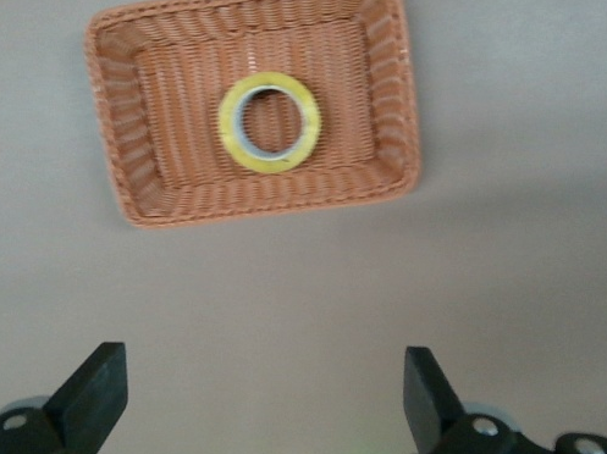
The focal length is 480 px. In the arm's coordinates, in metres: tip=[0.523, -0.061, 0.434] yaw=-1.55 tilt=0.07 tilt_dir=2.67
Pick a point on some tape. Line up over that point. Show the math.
Tape: at (265, 162)
Where the gripper would land: (297, 198)
Error right in the picture ≈ -0.035 m
Error up in the picture ≈ 0.042 m
Picture right, in the arm's axes = (cos(yaw), sin(yaw)) = (cos(-1.55), sin(-1.55)) = (0.021, -1.000)
Picture up, in the arm's axes = (-sin(yaw), cos(yaw)) = (1.000, 0.021)
Move = error right × picture right + error up × picture up = -0.035 × (0.021, -1.000) + 0.042 × (1.000, 0.021) = (0.041, 0.036) m
Target = tip + move = (0.523, -0.061) + (0.041, 0.036) = (0.564, -0.025) m
Distance to move = √(0.041² + 0.036²) = 0.055 m
Lined up before moving (within 0.02 m)? 0.055 ≥ 0.02, so no
